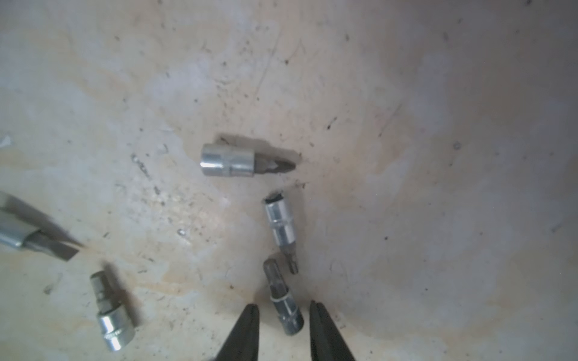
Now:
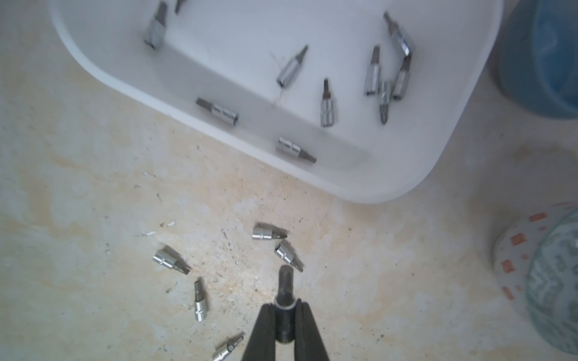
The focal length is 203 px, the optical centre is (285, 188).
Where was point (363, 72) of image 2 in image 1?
out of view
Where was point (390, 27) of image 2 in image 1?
out of view
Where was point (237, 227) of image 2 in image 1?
[170, 147]
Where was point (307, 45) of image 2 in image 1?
out of view
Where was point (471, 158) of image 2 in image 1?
out of view
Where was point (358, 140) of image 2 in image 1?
out of view
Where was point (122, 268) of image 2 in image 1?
out of view
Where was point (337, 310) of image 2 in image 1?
[402, 322]
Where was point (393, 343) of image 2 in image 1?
out of view
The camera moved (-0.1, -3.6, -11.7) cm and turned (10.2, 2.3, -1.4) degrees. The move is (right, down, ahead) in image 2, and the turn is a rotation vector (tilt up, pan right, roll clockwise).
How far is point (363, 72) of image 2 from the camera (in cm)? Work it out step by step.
In image 1: out of view, so can't triangulate
Depth ≈ 18.0 cm
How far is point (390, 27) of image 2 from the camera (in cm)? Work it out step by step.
In image 1: out of view, so can't triangulate
Depth ≈ 17.4 cm
